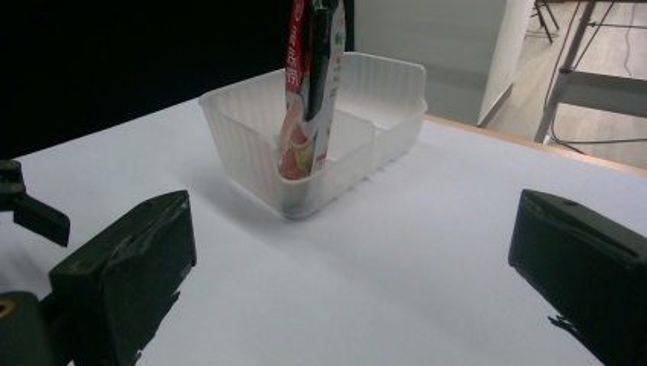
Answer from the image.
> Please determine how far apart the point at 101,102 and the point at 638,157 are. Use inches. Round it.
90 in
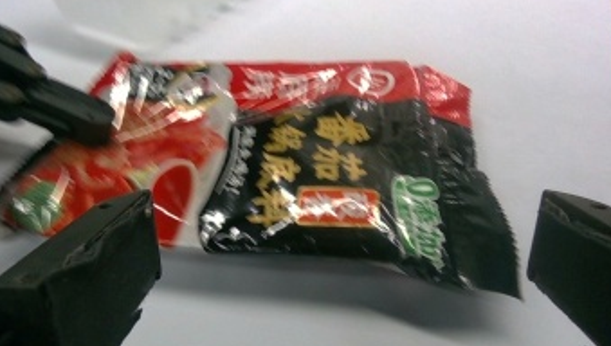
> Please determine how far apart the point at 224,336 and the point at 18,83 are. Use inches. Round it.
6 in
